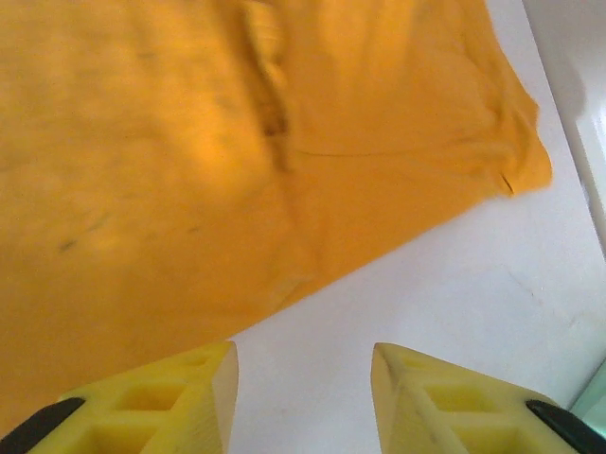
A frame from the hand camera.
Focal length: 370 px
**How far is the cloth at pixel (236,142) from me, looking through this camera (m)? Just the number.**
0.202

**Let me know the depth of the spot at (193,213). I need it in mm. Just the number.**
191

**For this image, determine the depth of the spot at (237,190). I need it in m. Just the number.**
0.201

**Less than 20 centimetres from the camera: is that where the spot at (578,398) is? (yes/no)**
No.

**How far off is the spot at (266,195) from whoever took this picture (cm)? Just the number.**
20.7

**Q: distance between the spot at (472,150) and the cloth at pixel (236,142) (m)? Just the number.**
0.178

